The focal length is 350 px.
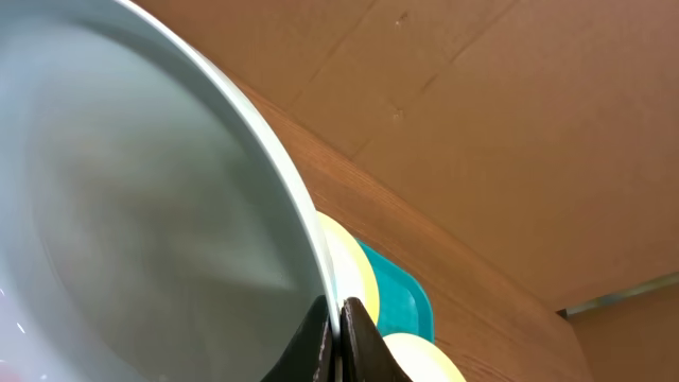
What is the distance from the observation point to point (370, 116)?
578mm

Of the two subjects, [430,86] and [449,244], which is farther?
[449,244]

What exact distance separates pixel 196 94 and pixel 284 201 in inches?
1.51

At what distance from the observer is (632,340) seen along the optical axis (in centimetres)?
71.7

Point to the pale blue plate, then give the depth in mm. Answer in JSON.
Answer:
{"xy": [139, 191], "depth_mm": 111}

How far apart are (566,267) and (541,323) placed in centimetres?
13.1

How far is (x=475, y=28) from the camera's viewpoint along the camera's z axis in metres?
0.476

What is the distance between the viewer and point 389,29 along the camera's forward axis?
1.612 ft

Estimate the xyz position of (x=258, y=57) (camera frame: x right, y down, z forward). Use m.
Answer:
(-0.123, -0.207, 0.539)

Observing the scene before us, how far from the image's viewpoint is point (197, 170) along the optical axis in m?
0.102

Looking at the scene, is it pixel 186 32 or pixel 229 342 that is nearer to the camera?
pixel 229 342

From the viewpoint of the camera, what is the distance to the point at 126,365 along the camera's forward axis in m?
0.131

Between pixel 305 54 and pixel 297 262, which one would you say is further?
pixel 305 54

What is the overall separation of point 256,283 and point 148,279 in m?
0.043

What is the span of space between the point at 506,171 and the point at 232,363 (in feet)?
1.991

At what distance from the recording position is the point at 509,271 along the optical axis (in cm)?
76.9

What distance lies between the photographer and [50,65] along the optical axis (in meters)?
0.104

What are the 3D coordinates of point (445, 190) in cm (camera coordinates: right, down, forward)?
(20.6, 0.1, 65.4)
